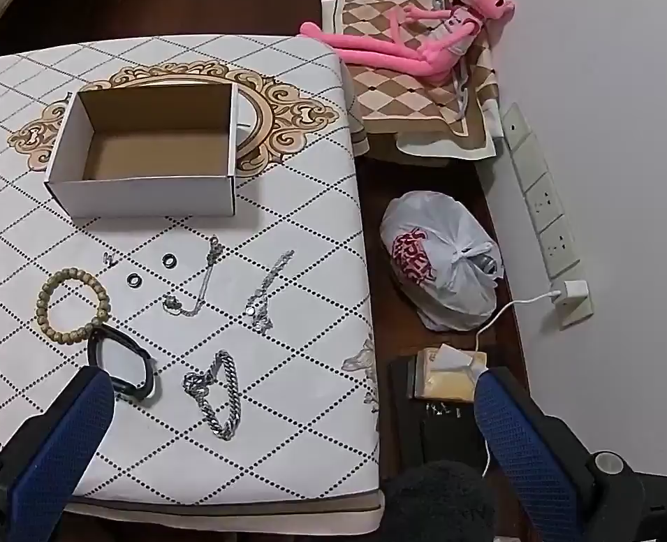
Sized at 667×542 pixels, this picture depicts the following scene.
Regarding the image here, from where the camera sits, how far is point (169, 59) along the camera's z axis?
495 mm

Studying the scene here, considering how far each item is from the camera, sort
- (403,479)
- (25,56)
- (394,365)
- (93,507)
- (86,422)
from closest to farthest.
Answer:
(86,422) → (93,507) → (403,479) → (25,56) → (394,365)

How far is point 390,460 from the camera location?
0.776m

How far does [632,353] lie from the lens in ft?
1.728

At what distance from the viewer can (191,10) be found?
1.174 m

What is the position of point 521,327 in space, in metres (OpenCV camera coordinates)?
(0.388, 0.120, 0.824)

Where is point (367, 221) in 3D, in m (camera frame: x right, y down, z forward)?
(0.075, -0.110, 0.953)

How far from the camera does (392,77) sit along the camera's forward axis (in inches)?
33.78

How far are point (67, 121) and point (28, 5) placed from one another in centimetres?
142.4

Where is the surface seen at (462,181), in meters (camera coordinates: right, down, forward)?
(0.315, -0.212, 1.002)

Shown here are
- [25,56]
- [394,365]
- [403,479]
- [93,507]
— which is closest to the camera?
[93,507]

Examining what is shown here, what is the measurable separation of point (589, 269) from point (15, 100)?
0.905m

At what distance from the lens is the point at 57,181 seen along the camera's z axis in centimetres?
32.8

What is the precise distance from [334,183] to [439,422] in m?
0.539

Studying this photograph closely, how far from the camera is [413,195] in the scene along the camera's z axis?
35.60 inches

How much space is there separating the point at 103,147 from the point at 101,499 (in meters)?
0.371

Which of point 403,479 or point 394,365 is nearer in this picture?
point 403,479

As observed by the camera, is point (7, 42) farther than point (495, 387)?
Yes

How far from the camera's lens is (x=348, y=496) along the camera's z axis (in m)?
0.343

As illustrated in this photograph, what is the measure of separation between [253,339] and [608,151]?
0.583 meters

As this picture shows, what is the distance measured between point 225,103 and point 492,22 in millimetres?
710

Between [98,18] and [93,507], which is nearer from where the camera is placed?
[93,507]

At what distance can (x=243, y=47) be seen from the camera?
522 millimetres
